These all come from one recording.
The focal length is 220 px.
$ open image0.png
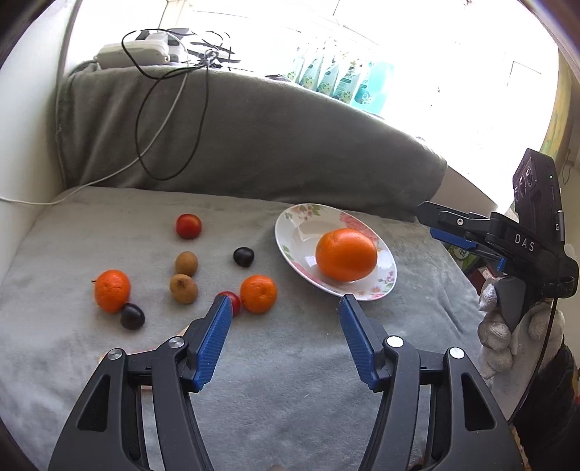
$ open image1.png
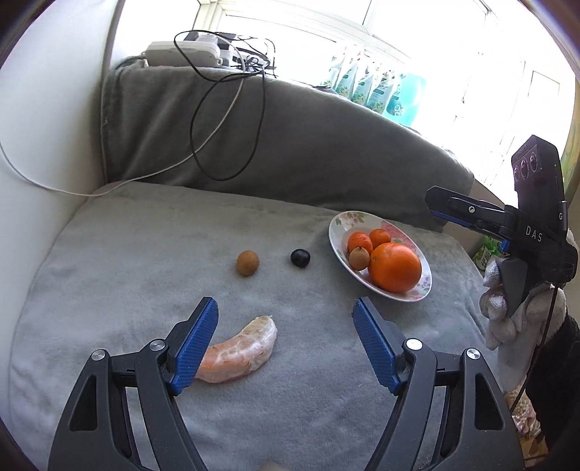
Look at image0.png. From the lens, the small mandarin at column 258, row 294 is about 20.1 centimeters away.
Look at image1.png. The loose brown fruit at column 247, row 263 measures 2.5 centimeters across.
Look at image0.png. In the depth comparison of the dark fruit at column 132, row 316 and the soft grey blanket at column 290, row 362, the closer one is the dark fruit.
